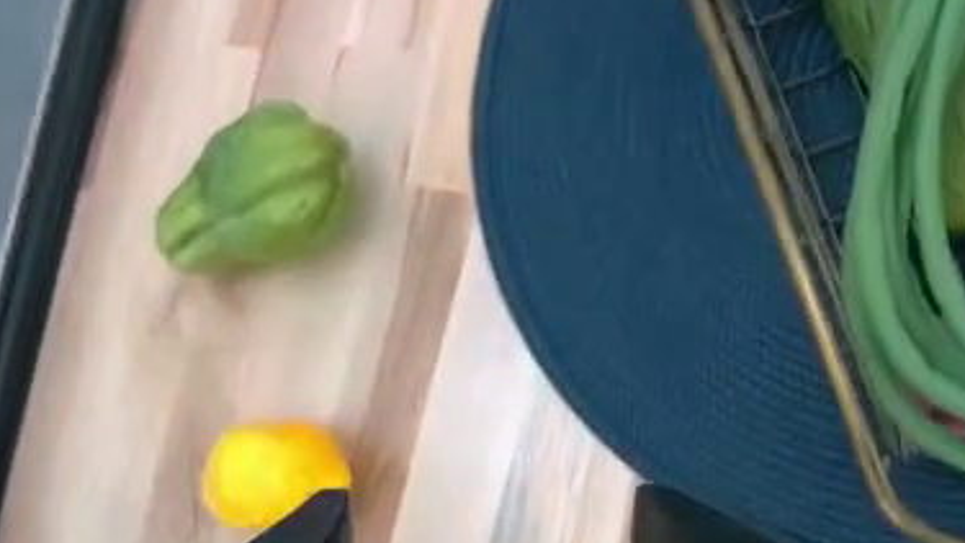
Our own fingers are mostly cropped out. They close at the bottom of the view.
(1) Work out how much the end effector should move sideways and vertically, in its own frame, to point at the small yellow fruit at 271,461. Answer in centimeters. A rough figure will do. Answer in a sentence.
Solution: To center the small yellow fruit at 271,461 on the tool axis, the gripper moves 7 cm to the left and 10 cm down.
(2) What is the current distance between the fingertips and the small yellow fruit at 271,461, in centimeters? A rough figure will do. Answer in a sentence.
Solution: Right now, the small yellow fruit at 271,461 is 25 cm from the gripper tips.
